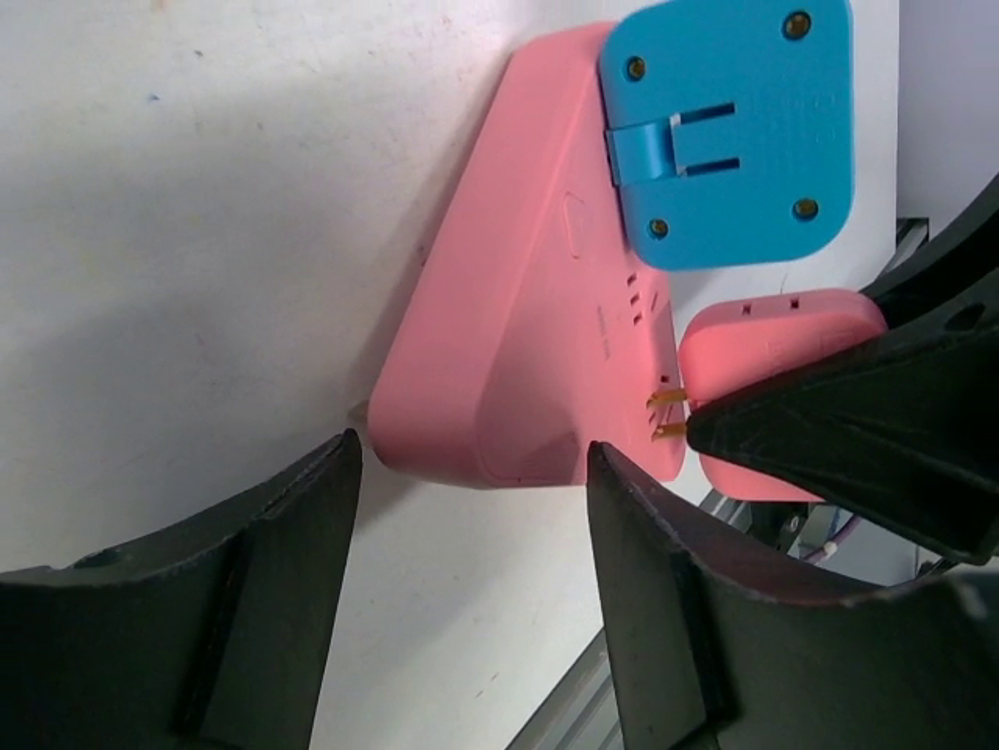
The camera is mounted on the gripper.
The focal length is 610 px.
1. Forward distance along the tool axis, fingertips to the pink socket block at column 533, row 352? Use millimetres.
9 mm
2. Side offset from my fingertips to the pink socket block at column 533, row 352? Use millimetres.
right 14 mm
